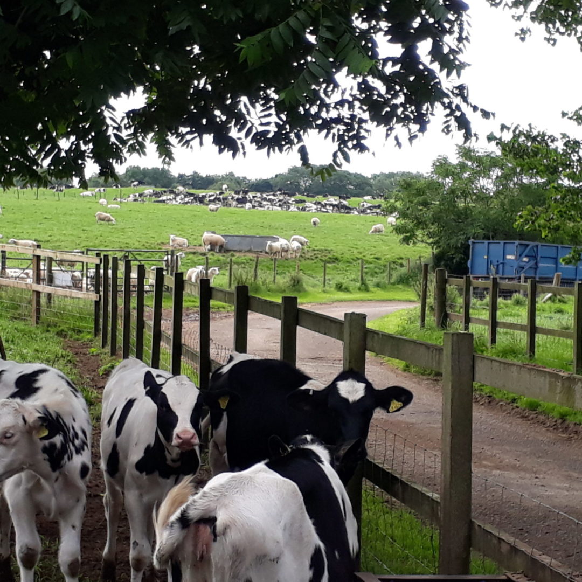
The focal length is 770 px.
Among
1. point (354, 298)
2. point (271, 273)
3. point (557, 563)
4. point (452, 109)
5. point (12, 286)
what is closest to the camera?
point (557, 563)

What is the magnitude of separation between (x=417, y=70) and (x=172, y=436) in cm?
363

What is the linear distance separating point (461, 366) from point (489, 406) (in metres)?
7.71

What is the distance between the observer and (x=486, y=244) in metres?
36.6

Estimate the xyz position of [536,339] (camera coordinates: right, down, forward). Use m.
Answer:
(5.01, 0.98, 15.68)

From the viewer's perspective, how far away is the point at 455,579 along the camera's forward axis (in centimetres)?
332

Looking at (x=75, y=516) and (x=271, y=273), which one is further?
(x=271, y=273)

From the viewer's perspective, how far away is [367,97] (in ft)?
22.3

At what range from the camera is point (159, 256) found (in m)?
41.0

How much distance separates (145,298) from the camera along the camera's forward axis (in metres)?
25.3

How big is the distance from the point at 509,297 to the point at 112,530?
28.2 metres

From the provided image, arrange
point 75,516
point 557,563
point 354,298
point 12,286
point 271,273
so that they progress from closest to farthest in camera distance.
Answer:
point 557,563, point 75,516, point 12,286, point 354,298, point 271,273

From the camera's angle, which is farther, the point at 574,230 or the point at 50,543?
the point at 574,230

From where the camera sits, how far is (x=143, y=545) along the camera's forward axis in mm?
4969

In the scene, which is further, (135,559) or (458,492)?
(135,559)

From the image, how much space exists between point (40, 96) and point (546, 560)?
508cm

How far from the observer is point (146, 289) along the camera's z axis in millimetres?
25312

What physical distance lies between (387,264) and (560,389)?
140ft

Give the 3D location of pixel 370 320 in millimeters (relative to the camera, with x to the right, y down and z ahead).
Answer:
(2214, 818, 21391)

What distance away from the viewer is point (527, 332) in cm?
1314

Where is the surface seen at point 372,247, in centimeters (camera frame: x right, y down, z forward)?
(563, -299, 5300)

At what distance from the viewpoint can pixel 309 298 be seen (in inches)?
1177

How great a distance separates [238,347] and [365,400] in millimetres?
2608
